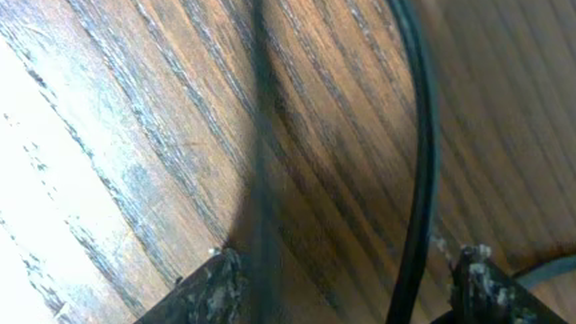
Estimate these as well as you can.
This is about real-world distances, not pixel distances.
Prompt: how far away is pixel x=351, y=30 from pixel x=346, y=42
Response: 3 millimetres

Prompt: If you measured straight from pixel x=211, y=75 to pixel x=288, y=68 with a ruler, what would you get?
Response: 16 millimetres

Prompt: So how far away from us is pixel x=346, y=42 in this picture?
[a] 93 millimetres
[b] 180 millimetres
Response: a

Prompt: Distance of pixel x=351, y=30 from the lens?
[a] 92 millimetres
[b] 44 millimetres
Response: a

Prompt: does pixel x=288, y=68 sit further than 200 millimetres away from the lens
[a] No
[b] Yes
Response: a

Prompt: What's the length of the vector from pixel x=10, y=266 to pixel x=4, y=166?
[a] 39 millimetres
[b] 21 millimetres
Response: b

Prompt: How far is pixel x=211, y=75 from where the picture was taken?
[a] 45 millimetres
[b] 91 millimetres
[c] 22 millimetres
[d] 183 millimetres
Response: b

